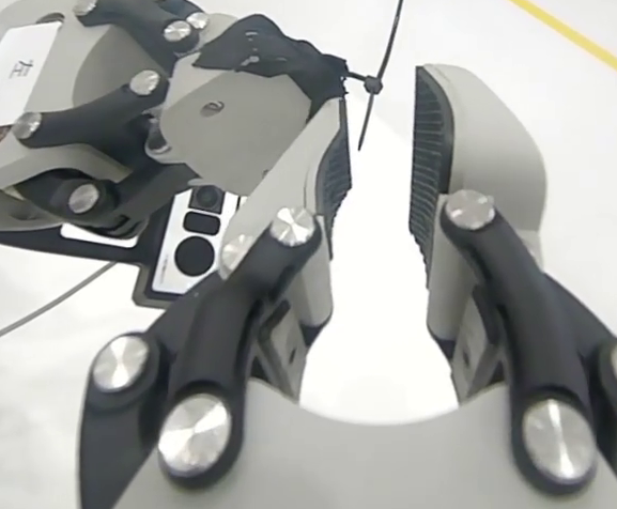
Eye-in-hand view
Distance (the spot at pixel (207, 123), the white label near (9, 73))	0.07m
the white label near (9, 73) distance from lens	0.15m
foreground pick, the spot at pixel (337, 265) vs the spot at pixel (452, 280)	the spot at pixel (452, 280)
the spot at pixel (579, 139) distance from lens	1.55m
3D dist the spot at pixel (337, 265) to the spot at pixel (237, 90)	0.34m
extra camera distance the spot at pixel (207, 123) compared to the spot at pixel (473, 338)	0.04m
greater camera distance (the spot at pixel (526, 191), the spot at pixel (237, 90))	the spot at pixel (237, 90)
